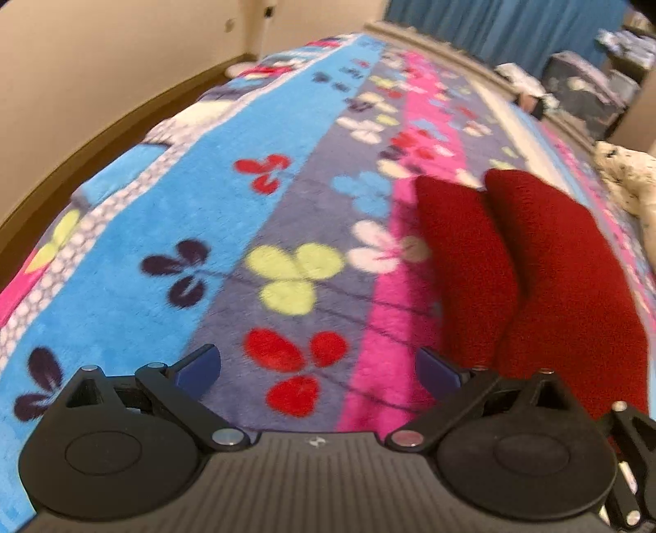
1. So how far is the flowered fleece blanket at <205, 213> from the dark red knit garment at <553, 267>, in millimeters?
About 258 millimeters.
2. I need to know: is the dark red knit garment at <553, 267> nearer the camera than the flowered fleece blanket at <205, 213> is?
Yes.
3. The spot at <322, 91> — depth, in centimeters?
About 43.2 centimeters.
